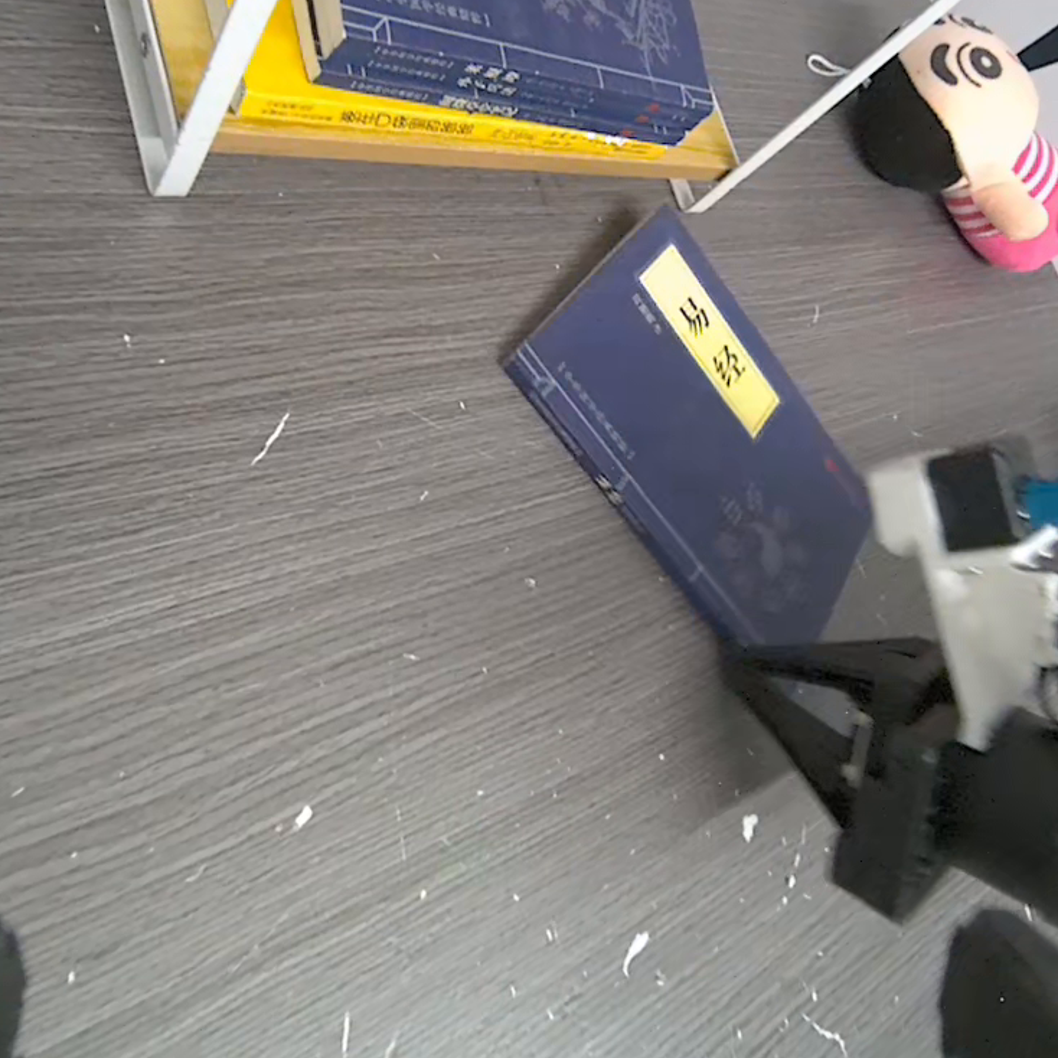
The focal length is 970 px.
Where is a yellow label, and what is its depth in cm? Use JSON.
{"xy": [676, 289], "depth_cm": 46.8}
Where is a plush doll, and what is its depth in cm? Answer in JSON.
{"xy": [946, 108], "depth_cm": 58.5}
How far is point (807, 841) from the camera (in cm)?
40.8
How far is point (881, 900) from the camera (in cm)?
32.6
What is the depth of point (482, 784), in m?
0.336
